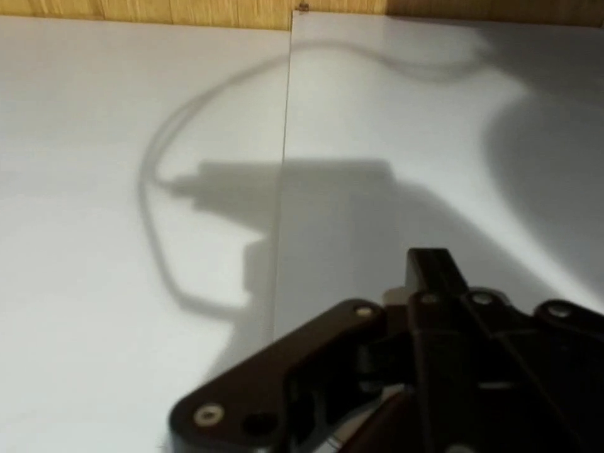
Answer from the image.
Query: Quick one: depth of the point at (473, 207)? Give it in millimetres.
Result: I'd say 401 millimeters.
Query: Give me the depth of the point at (363, 357). Give it in millimetres.
Result: Around 118 millimeters.
Query: Please report the distance between the lens and the point at (371, 167). Give it in millimetres.
Result: Depth: 459 millimeters.
Query: Camera-to-point at (253, 78) range? Give it in millimetres.
Result: 706 millimeters or so.
Query: how far away is the point at (79, 330) from the camera in this shot
Give it in millimetres.
Result: Depth: 304 millimeters.
